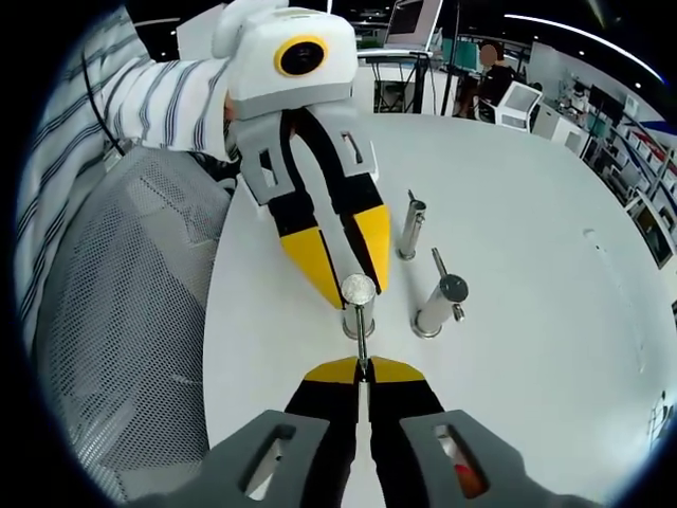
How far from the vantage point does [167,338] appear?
6.16 inches

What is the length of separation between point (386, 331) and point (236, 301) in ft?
0.456

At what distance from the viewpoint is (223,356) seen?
15.7cm

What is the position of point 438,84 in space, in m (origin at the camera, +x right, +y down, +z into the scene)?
(0.713, -1.450, 1.337)

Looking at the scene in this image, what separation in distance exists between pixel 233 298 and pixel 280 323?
0.057 metres

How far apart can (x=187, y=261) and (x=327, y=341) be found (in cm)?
19.2

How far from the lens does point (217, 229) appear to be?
262 mm

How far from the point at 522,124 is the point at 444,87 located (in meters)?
0.878

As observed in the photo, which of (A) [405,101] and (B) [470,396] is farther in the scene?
(A) [405,101]

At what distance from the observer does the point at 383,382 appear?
0.269 feet

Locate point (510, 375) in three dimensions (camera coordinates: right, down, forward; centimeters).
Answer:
(13.6, 10.0, 13.8)

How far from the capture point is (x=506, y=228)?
0.776 feet

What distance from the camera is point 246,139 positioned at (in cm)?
10.8

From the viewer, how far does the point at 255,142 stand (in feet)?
0.358

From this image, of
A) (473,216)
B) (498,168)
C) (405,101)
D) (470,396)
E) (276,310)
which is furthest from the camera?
(405,101)

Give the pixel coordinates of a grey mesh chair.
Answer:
[139,319]

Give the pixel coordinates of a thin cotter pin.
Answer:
(360,336)

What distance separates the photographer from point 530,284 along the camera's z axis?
188 millimetres

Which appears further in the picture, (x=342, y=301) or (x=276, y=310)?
(x=276, y=310)
